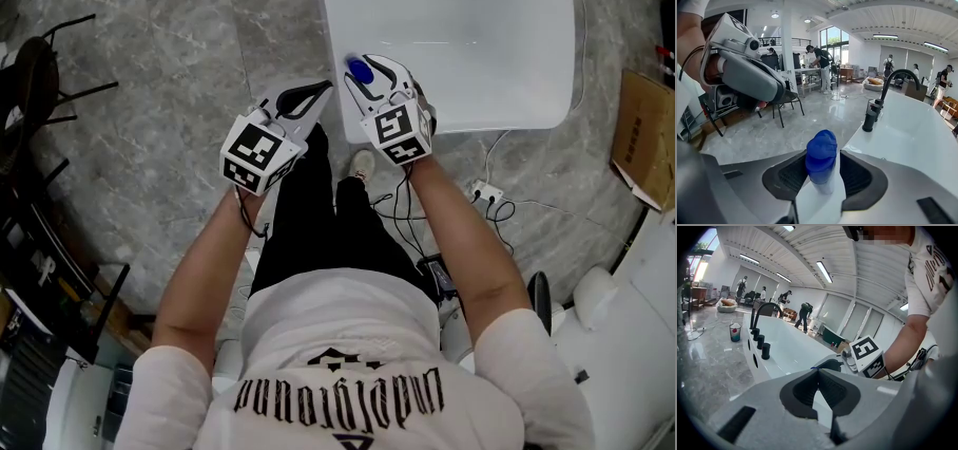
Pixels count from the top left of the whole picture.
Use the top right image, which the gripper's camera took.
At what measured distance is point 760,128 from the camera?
1294mm

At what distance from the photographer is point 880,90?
9.078ft

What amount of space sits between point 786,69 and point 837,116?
1.779 metres

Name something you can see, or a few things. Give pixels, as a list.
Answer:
- bottle (821, 158)

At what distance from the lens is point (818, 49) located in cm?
192.5

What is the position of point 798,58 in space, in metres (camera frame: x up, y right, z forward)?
(1.720, -0.634, 2.317)

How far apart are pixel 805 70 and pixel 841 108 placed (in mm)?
1431

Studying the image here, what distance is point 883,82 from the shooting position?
2668mm

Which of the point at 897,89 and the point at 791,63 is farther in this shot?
the point at 897,89

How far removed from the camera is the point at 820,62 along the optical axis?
2141 millimetres

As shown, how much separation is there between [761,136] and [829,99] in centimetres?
176.7

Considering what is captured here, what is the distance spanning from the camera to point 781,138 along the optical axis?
3.627 ft

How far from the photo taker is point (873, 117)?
0.861 ft

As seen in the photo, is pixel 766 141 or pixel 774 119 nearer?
pixel 766 141

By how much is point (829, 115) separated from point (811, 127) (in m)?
0.453

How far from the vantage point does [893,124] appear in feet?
2.576

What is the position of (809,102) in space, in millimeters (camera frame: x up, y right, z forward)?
(242, -210, 2081)

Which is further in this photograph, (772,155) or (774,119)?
(774,119)
